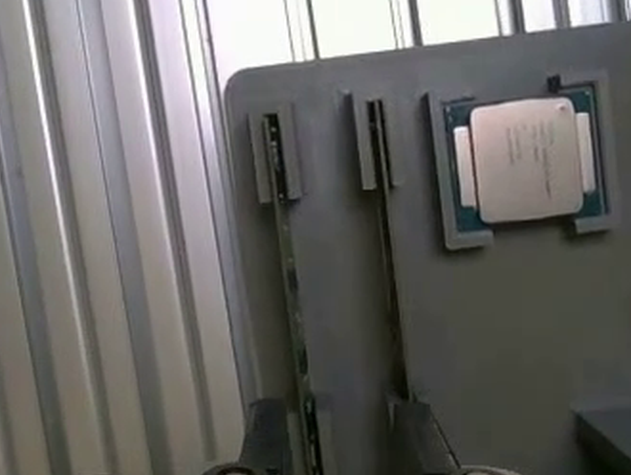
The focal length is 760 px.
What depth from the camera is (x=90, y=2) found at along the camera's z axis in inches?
11.21

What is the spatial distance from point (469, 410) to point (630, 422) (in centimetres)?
5.6

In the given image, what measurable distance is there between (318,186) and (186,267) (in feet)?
0.20

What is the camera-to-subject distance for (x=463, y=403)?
29.1cm

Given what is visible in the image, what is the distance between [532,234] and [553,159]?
0.03 m

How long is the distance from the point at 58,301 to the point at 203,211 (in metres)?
0.07

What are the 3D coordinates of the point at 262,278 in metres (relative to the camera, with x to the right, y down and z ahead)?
(-0.020, 0.016, 0.288)

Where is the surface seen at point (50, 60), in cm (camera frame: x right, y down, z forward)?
(-10.2, -6.8, 28.3)

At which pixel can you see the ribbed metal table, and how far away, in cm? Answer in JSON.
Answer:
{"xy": [48, 244], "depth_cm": 28.7}

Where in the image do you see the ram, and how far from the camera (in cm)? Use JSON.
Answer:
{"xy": [293, 301], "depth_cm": 27.7}

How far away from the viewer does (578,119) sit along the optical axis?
27.2 centimetres

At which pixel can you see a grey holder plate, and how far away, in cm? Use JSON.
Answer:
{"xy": [526, 341], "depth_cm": 29.0}

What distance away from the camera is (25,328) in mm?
289

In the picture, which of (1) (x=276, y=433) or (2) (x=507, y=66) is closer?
(1) (x=276, y=433)

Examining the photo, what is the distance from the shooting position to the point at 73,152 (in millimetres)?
286

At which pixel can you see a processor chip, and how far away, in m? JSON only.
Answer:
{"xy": [521, 159], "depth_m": 0.271}

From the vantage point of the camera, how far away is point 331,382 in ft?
0.94

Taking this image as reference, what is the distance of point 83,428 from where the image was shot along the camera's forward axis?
292 mm

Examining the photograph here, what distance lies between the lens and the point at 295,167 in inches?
10.24
